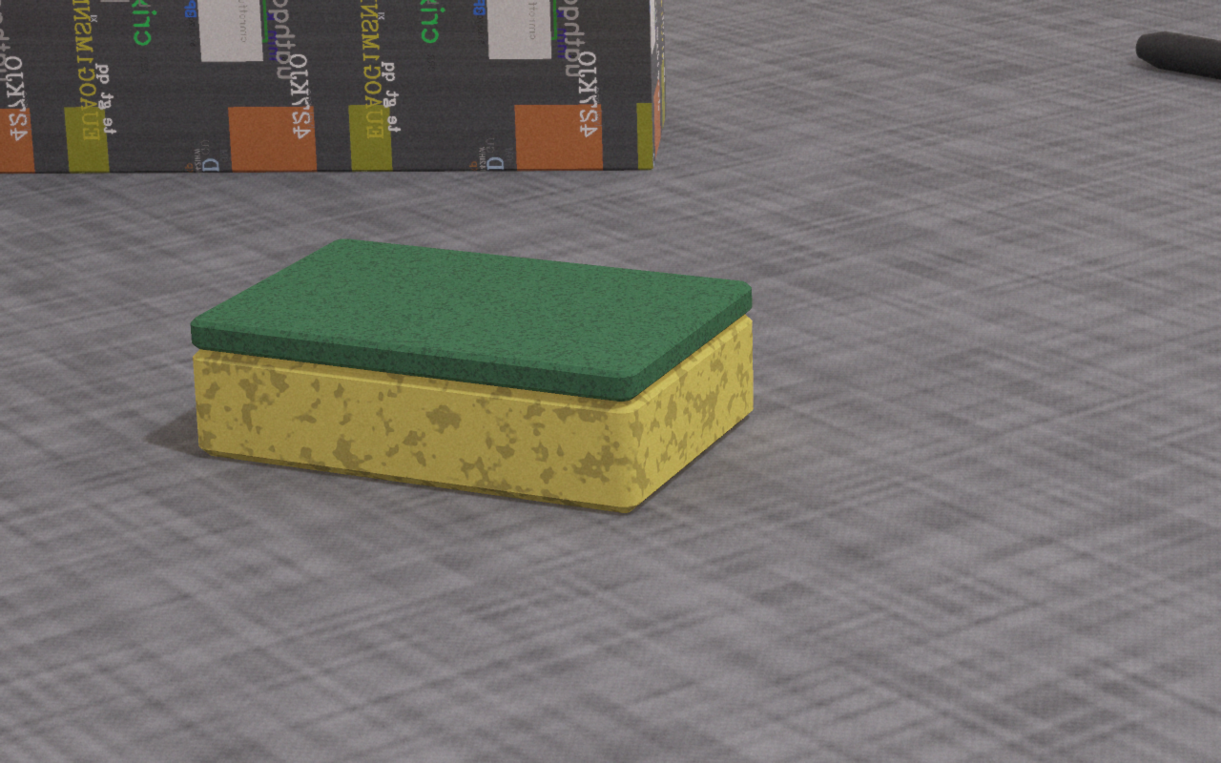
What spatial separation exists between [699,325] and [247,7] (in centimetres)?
25.2

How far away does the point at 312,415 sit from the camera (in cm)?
64.8

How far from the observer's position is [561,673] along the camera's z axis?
0.56m

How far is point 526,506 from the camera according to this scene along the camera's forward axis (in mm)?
632

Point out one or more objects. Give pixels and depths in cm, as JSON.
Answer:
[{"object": "sponge", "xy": [476, 372], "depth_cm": 62.9}]

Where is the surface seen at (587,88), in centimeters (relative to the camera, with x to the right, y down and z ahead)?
(-0.6, -7.6, 85.4)

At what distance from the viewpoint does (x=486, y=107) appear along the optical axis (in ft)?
2.81

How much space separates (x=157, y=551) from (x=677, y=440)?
0.335 feet

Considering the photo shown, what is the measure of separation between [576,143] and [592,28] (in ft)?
0.10

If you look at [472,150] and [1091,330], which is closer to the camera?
[1091,330]

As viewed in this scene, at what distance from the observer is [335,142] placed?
86.4 centimetres

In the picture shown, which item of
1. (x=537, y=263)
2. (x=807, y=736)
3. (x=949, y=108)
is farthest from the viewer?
(x=949, y=108)

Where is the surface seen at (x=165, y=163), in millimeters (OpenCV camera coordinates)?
(-117, -57, 869)

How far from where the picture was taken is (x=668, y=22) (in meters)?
1.03

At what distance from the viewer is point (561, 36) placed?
2.790 ft

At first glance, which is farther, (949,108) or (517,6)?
(949,108)

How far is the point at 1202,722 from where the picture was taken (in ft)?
1.75

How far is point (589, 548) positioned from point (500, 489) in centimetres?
3.1
